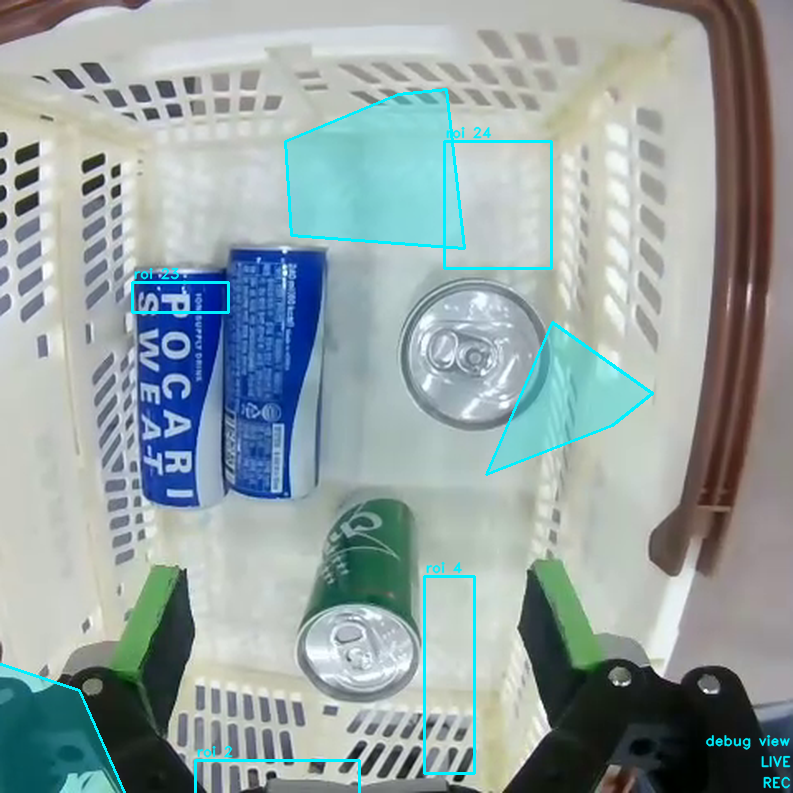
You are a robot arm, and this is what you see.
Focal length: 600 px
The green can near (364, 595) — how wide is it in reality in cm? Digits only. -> 4.7
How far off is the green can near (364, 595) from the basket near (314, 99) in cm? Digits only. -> 21.5
